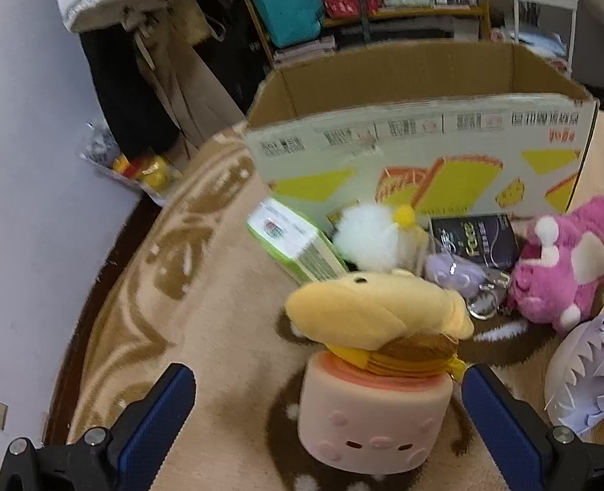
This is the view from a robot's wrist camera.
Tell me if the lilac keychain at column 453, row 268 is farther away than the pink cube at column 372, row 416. Yes
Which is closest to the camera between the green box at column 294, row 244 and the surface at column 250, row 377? The green box at column 294, row 244
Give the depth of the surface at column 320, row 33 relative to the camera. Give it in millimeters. 817 millimeters
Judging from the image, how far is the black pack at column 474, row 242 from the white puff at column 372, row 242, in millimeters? 78 millimeters
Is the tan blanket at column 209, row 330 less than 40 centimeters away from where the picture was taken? Yes
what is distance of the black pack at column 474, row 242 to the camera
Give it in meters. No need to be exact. 0.21 meters
